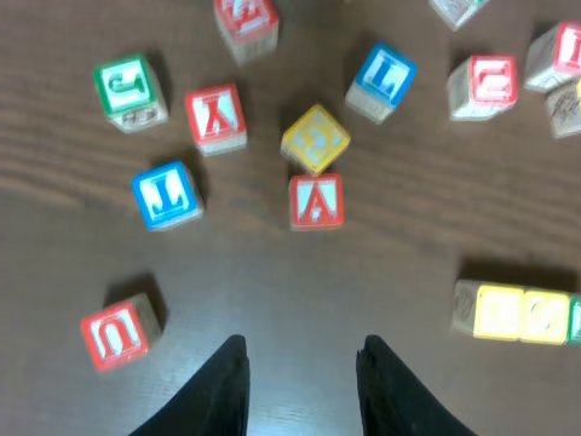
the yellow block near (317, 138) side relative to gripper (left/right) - Right.
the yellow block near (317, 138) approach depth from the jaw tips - 16 cm.
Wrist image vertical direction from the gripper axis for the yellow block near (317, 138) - Up.
